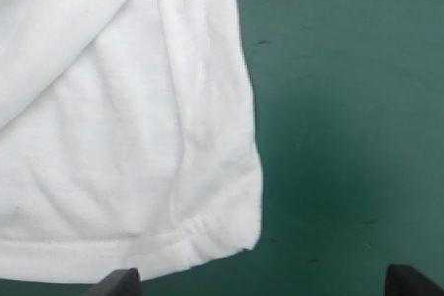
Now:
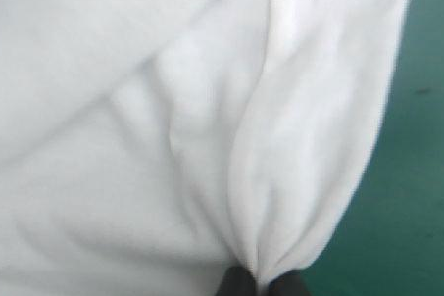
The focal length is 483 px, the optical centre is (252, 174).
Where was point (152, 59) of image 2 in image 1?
[93, 42]
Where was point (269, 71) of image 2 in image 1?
[161, 36]
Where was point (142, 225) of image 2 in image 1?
[93, 159]
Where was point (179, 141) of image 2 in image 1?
[111, 93]
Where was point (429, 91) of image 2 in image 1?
[267, 37]
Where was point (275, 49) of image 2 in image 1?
[163, 22]
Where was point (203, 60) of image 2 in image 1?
[121, 37]
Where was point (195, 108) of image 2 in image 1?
[119, 69]
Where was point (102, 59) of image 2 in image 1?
[58, 44]
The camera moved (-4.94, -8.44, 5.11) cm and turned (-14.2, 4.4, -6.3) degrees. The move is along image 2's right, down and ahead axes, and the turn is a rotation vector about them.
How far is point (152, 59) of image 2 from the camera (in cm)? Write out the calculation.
Same point in image 1: (93, 42)
Lens distortion: small
Corrected for the turn = (93, 42) rotated by (14.2, -4.4, 6.3) degrees = (55, -128)
Parallax in y = -128 - 59 = -187 px
Pixels from centre = -128 - 174 = -302 px
Depth = (focal length * move down - pixels from centre * move ahead) / parallax = (483 * (-8.44) - (-302) * 5.11) / (-187) = (-4076.52 - (-1543.22)) / (-187) = -2533.3 / (-187) = 13.5 cm
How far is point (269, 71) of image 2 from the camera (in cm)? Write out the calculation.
Same point in image 1: (161, 36)
Lens distortion: small
Corrected for the turn = (161, 36) rotated by (14.2, -4.4, 6.3) degrees = (134, -124)
Parallax in y = -124 - 71 = -195 px
Pixels from centre = -124 - 174 = -298 px
Depth = (focal length * move down - pixels from centre * move ahead) / parallax = (483 * (-8.44) - (-298) * 5.11) / (-195) = (-4076.52 - (-1522.78)) / (-195) = -2553.74 / (-195) = 13.1 cm
